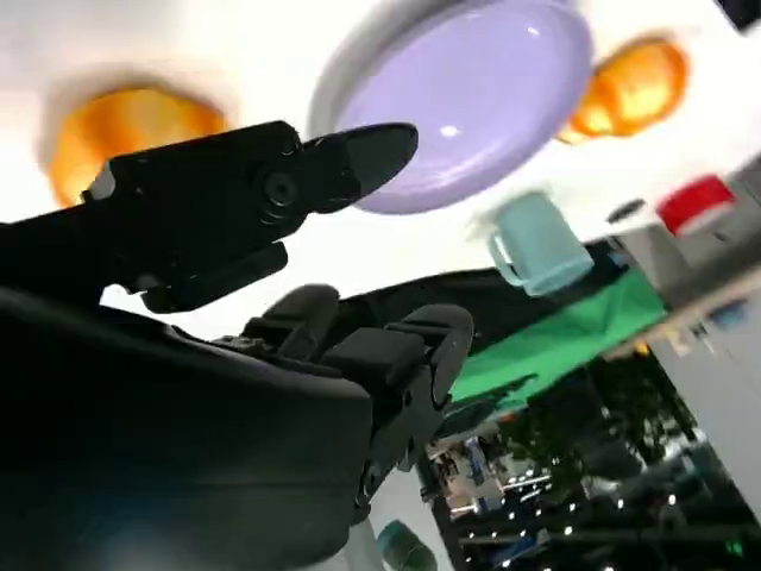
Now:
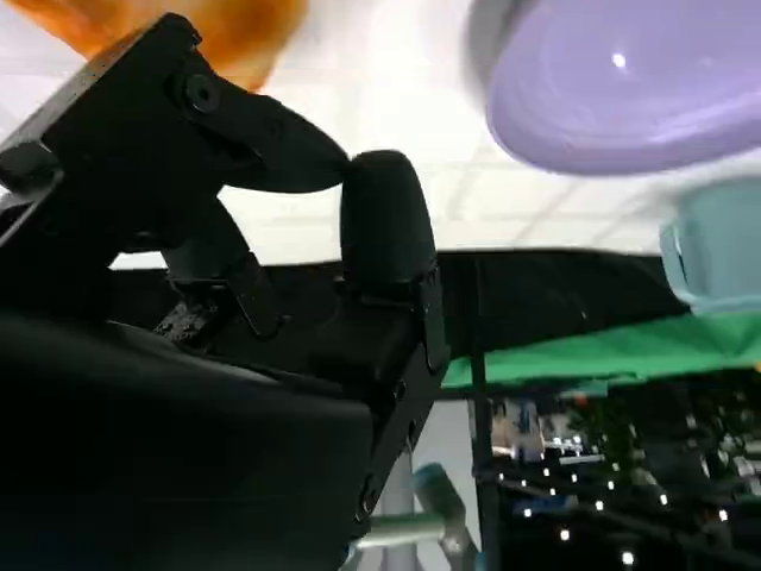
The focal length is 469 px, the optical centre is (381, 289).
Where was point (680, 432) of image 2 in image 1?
[600, 423]
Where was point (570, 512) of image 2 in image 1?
[543, 546]
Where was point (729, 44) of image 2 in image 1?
[466, 120]
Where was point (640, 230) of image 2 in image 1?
[482, 247]
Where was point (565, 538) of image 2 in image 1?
out of view
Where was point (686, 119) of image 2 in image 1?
[466, 164]
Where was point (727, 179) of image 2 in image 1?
[517, 197]
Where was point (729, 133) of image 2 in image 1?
[493, 168]
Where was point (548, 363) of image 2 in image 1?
[462, 384]
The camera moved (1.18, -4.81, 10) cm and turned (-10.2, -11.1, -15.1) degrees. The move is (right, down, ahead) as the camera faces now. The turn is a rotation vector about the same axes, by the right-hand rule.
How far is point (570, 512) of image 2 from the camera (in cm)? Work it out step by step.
In image 1: (543, 546)
Lens distortion: small
With the camera's turn undone = (543, 546) rotated by (10.2, 11.1, 15.1) degrees = (569, 504)
Shift in y = 504 - 512 = -8 px, too small to triangulate
Depth by eye: about 538.1 cm
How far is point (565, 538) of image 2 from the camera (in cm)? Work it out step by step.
In image 1: out of view, so can't triangulate
Depth by eye: about 524.3 cm
